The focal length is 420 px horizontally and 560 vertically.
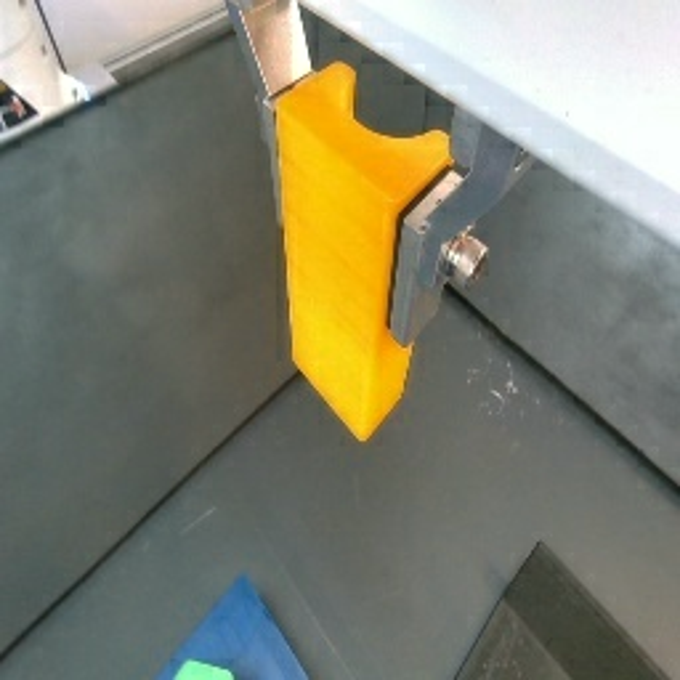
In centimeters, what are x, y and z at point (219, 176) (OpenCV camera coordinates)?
(-9.0, -9.8, 33.0)

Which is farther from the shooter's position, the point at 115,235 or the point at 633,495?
the point at 633,495

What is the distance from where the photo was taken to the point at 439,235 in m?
0.105

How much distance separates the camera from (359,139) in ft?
0.385

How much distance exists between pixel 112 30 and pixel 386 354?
30.63 inches

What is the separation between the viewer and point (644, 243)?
0.330 meters

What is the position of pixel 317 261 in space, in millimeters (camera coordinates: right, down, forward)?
(-5, -20, 143)

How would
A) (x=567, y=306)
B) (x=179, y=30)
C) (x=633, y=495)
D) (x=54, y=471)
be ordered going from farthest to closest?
1. (x=179, y=30)
2. (x=567, y=306)
3. (x=633, y=495)
4. (x=54, y=471)

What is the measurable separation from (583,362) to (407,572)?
0.200 meters

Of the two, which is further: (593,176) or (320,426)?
(320,426)

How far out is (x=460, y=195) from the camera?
0.330 ft

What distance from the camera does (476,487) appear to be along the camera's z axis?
0.327 metres

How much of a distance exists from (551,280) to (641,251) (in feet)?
0.218

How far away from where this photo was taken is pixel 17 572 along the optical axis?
27.4 centimetres

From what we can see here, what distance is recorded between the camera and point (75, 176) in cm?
28.2

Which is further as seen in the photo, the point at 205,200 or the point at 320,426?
the point at 320,426

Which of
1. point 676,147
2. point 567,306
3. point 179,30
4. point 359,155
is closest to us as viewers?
point 676,147

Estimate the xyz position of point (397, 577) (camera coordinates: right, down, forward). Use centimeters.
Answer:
(4.7, 12.8, 29.7)

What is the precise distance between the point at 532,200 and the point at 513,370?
11.7 cm

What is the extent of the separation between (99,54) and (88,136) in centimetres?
53.1

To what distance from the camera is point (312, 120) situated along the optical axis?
0.122 meters

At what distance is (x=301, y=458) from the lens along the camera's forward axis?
0.341 m

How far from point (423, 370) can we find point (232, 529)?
0.632 ft
